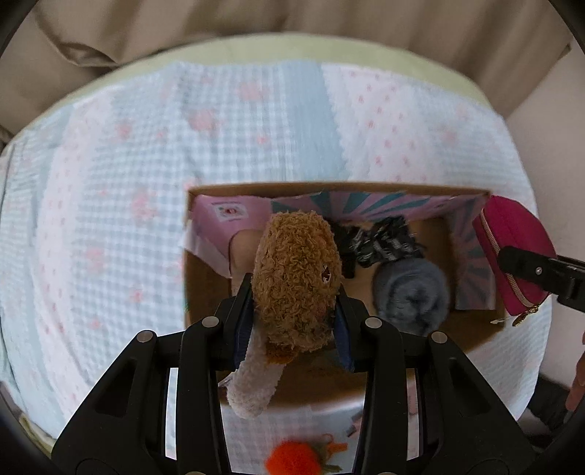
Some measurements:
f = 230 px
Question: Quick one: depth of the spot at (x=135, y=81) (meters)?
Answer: 0.315

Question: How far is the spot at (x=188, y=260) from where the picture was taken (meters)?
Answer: 0.155

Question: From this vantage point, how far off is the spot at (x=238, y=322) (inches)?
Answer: 3.1

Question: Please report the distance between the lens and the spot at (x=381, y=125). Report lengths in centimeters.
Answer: 32.0

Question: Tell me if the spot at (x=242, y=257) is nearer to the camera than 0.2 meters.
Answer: No

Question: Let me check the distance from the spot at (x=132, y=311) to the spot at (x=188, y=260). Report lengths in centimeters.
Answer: 16.2

